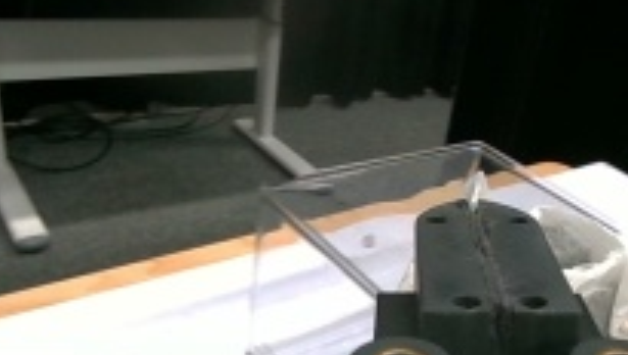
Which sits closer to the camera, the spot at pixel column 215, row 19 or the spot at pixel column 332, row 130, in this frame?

The spot at pixel column 215, row 19

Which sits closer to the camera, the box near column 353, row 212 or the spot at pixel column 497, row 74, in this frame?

The box near column 353, row 212

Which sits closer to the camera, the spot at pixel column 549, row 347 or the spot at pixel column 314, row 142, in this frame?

The spot at pixel column 549, row 347

